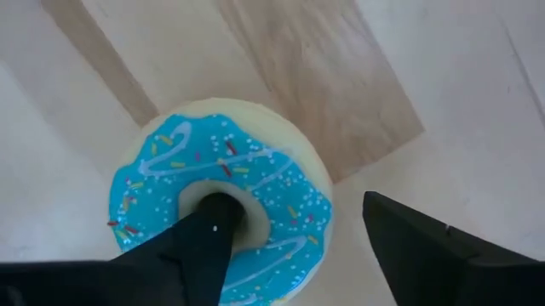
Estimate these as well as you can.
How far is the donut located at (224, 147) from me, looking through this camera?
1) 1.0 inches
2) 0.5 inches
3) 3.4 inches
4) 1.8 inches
3
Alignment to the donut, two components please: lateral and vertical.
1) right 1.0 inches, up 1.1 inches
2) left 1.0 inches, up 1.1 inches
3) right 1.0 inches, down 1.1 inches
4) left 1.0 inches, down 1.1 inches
2
